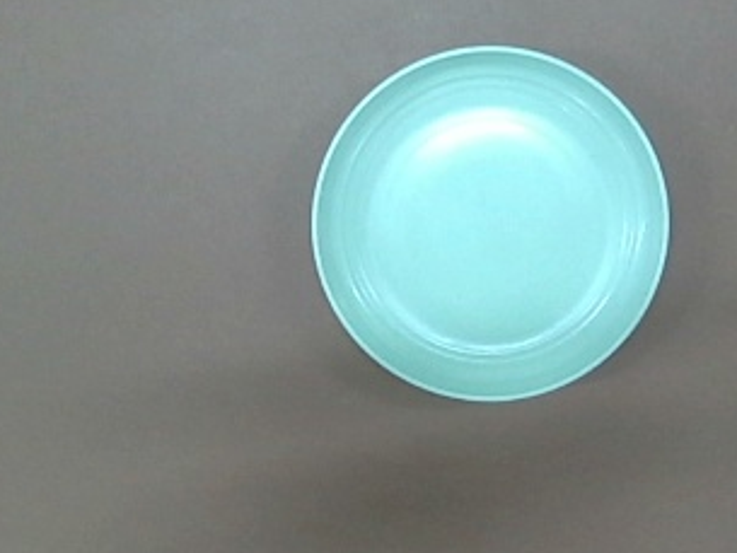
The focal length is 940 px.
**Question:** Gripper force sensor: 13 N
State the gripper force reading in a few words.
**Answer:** 13 N

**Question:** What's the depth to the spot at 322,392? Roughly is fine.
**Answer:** about 0.56 meters

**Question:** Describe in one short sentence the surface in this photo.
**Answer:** The surface is plain, flat and brownish grey.

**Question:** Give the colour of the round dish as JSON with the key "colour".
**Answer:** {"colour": "turquoise"}

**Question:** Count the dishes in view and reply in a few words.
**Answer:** Just one dish

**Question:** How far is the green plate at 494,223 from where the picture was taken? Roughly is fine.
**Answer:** about 0.53 meters

